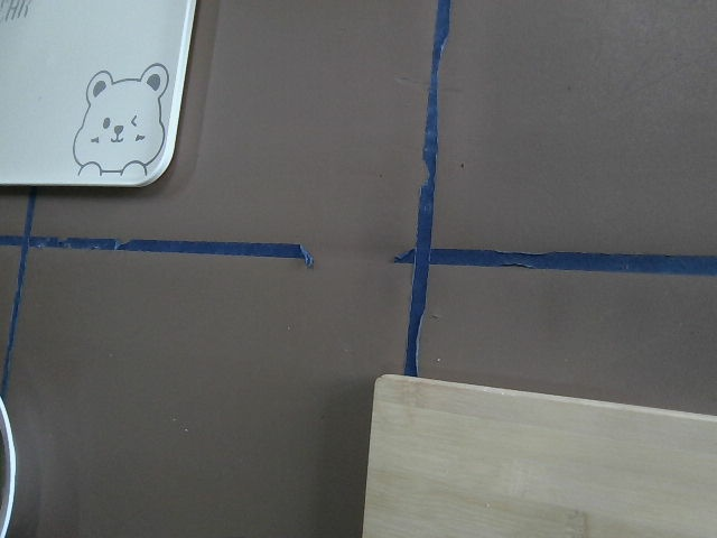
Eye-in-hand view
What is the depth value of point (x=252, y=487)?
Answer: approximately 35.8 cm
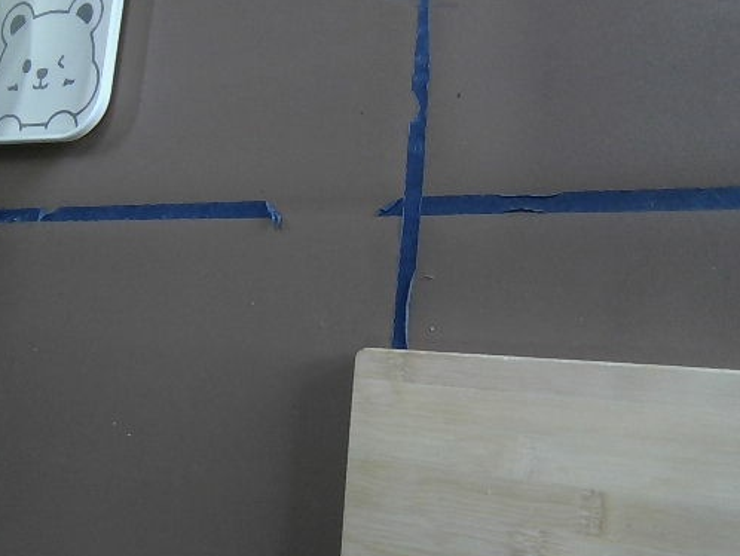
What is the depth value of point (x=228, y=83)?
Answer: approximately 42.0 cm
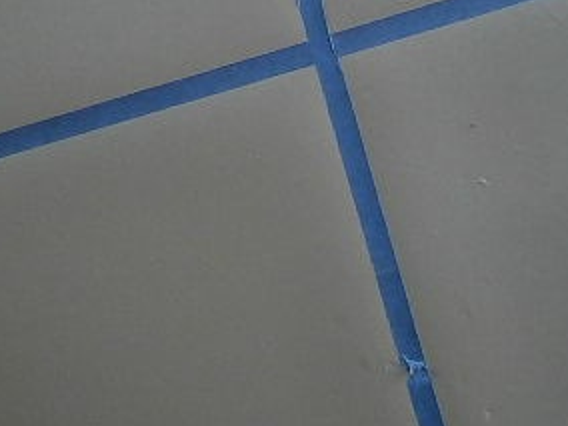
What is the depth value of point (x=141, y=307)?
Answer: approximately 38.5 cm
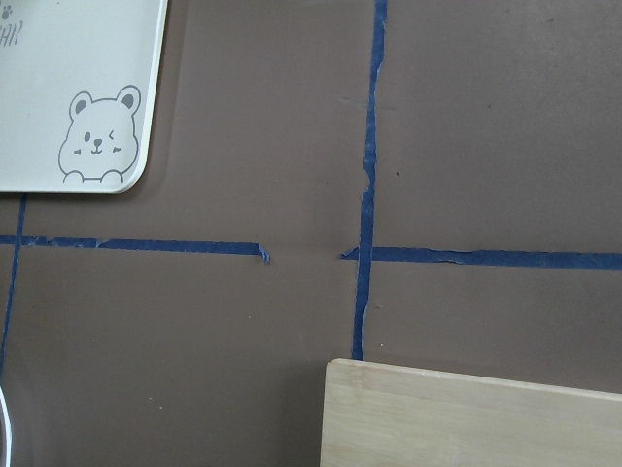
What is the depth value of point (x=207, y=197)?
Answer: approximately 39.0 cm
